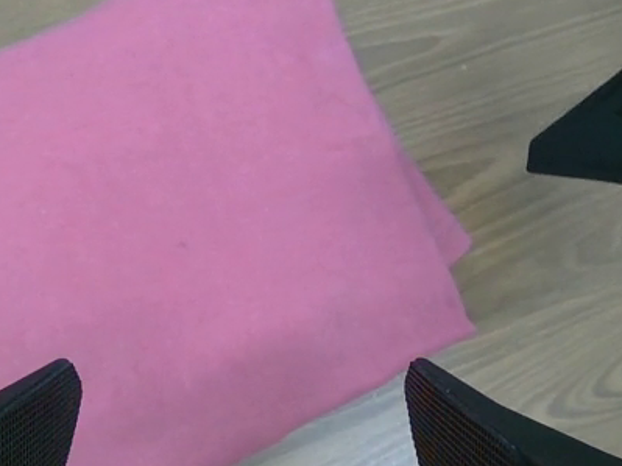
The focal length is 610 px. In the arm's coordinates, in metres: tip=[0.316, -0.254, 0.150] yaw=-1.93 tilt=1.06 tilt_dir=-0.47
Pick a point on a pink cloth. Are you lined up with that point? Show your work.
Pink cloth: pixel (164, 194)
Where the gripper would land if it went straight down: (203, 379)
Error right in the picture ≈ -0.019 m
Error up in the picture ≈ 0.081 m
Picture right, in the arm's axes = (cos(yaw), sin(yaw)) = (cos(-1.93), sin(-1.93)) = (-0.352, -0.936)
Picture up, in the arm's axes = (-sin(yaw), cos(yaw)) = (0.936, -0.352)
Move = error right × picture right + error up × picture up = -0.019 × (-0.352, -0.936) + 0.081 × (0.936, -0.352) = (0.083, -0.011) m
Goal = tip + move = (0.316, -0.254) + (0.083, -0.011) = (0.399, -0.265) m
Length of the move = √(0.083² + (-0.011)²) = 0.084 m
Lined up (within 0.02 m)? 0.084 ≥ 0.02, so no
